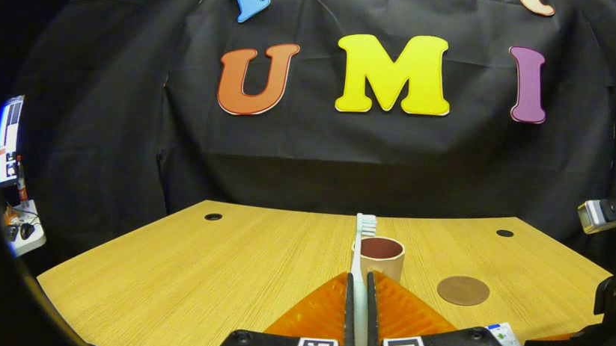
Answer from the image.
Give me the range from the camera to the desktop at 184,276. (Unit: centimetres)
33 centimetres.
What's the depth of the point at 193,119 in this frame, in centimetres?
76 centimetres.
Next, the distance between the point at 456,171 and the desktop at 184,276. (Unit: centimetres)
72 centimetres.
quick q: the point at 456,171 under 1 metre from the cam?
Yes.
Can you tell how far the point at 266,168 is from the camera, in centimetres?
73 centimetres.
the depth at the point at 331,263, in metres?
0.41 metres.
